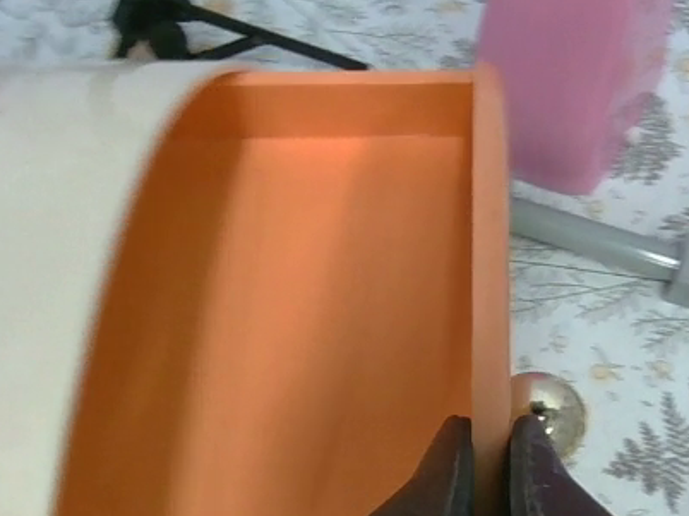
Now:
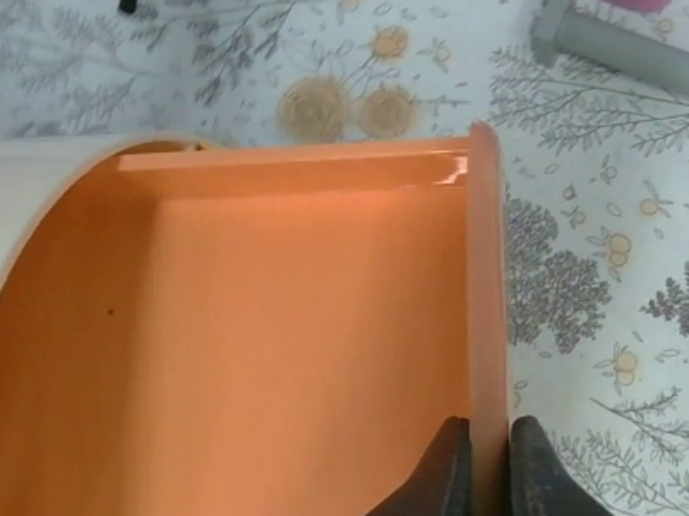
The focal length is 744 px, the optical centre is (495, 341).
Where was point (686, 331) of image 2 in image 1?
[650, 490]
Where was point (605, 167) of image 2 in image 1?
[555, 336]
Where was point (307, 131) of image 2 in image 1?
hidden
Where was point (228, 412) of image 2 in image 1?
out of view
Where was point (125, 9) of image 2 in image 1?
hidden
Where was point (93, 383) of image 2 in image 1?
out of view
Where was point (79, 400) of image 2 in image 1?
out of view
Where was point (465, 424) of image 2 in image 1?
on the gripper
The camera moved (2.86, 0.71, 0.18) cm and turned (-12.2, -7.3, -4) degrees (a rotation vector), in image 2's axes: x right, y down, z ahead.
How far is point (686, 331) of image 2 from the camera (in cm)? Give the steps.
In image 1: (650, 490)
Lens distortion: small
With the camera's turn undone = (650, 490) rotated by (12.2, 7.3, 4) degrees = (742, 346)
Shift in x = 742 - 686 = 56 px
Pixels from centre = 742 - 495 = 247 px
Depth = (focal length * move right - pixels from centre * move ahead) / shift = (744 * 2.86 - 247 * 0.18) / 56 = (2127.84 - 44.46) / 56 = 2083.38 / 56 = 37.2 cm
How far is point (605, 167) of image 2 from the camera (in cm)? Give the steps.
In image 1: (555, 336)
Lens distortion: small
With the camera's turn undone = (555, 336) rotated by (12.2, 7.3, 4) degrees = (661, 181)
Shift in x = 661 - 605 = 56 px
Pixels from centre = 661 - 495 = 166 px
Depth = (focal length * move right - pixels from centre * move ahead) / shift = (744 * 2.86 - 166 * 0.18) / 56 = (2127.84 - 29.88) / 56 = 2097.96 / 56 = 37.5 cm
